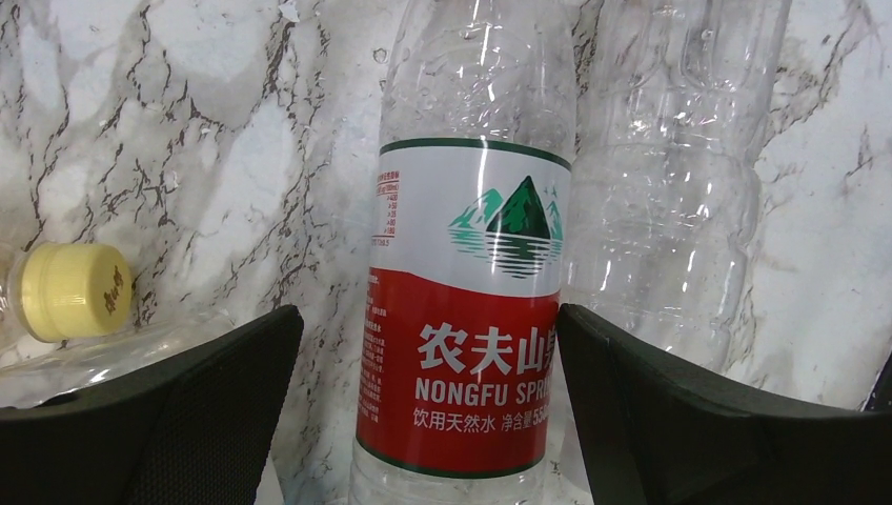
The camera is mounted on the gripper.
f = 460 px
<question>What's the sideways correction so the jaws line up with the yellow bottle?</question>
<answer>4.2 inches to the left.</answer>
